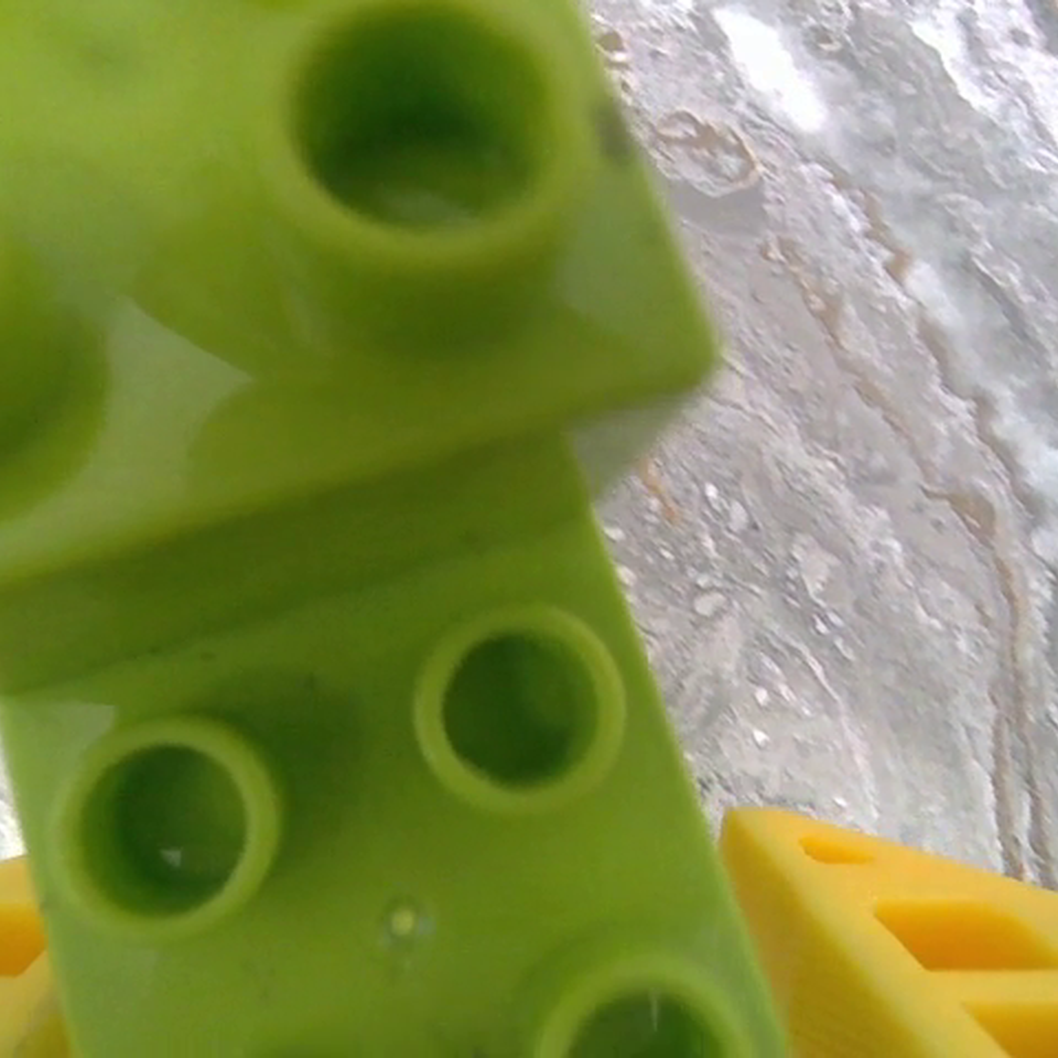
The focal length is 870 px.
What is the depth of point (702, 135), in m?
0.173
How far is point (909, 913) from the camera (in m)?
0.068
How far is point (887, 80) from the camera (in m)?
0.179
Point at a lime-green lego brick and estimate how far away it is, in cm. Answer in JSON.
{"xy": [466, 865], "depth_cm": 5.3}
